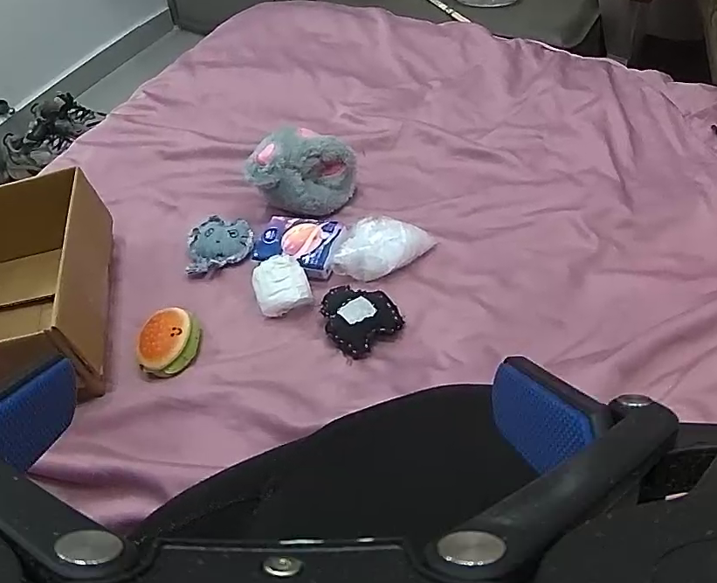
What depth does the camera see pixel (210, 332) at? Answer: 20.6in from the camera.
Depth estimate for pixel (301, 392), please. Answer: Looks like 18.3in.
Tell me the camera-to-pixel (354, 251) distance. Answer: Roughly 20.5in.
